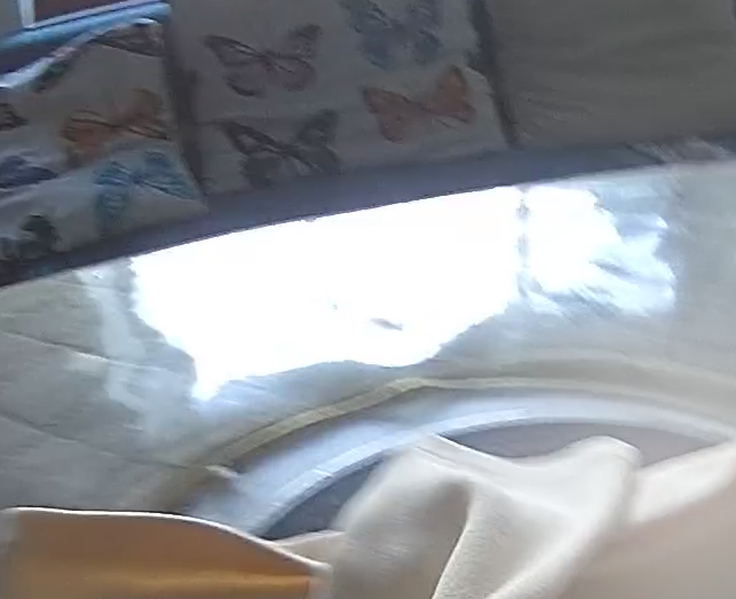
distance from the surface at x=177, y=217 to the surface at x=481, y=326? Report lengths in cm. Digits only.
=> 122.6
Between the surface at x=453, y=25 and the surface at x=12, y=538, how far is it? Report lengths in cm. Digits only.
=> 160.8
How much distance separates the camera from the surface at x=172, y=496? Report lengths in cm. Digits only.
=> 28.3
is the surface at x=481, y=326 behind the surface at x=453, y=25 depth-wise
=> No.
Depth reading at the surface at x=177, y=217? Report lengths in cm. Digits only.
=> 151.8
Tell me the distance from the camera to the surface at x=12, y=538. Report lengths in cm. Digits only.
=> 25.3
